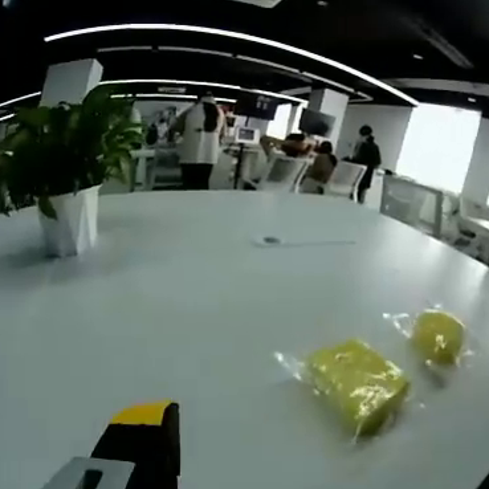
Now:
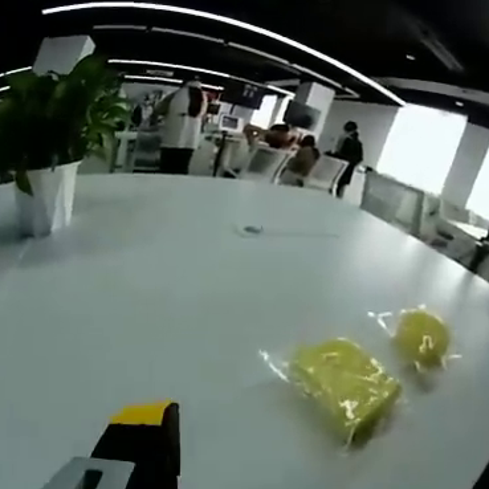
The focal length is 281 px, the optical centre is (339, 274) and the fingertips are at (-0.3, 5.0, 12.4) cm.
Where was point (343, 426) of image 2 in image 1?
[351, 422]
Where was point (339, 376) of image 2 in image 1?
[350, 375]
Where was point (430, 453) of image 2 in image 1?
[438, 448]
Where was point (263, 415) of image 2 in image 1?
[276, 412]
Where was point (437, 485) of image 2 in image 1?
[443, 480]
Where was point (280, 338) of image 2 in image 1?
[295, 342]
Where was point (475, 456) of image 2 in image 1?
[485, 451]
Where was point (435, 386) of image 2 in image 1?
[449, 382]
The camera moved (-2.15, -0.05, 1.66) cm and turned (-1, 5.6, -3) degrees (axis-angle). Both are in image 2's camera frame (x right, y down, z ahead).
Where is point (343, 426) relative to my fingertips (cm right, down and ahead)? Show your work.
Same point in image 1: (351, 422)
Lens distortion: large, but it mostly cancels out here
With the camera's turn undone = (351, 422) rotated by (1, -5.6, 3) degrees = (316, 416)
Disparity in x = 316 - 343 = -27 px
Pixels from centre = 316 - 339 = -23 px
Depth = (focal length × move right - pixels from centre × move ahead) / disparity = (281 × (-2.15) - (-23) × 1.66) / (-27) = (-604.15 - (-38.18)) / (-27) = -565.97 / (-27) = 21.0 cm
Right of the camera ≈ 0.4 cm
Down from the camera ≈ 12.6 cm
Offset = (right, down, depth) - fingertips = (0.4, 12.6, 21.0) - (-0.3, 5.0, 12.4) = (0.7, 7.6, 8.6) cm
Between the fingers? no
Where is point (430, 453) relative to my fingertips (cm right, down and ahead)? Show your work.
Same point in image 1: (438, 448)
Lens distortion: large, but it mostly cancels out here
With the camera's turn undone = (438, 448) rotated by (1, -5.6, 3) degrees = (399, 441)
Disparity in x = 399 - 430 = -31 px
Pixels from centre = 399 - 339 = 60 px
Depth = (focal length × move right - pixels from centre × move ahead) / disparity = (281 × (-2.15) - 60 × 1.66) / (-31) = (-604.15 - 99.6) / (-31) = -703.75 / (-31) = 22.7 cm
Right of the camera ≈ 9.0 cm
Down from the camera ≈ 17.8 cm
Offset = (right, down, depth) - fingertips = (9.0, 17.8, 22.7) - (-0.3, 5.0, 12.4) = (9.3, 12.8, 10.3) cm
Between the fingers? no
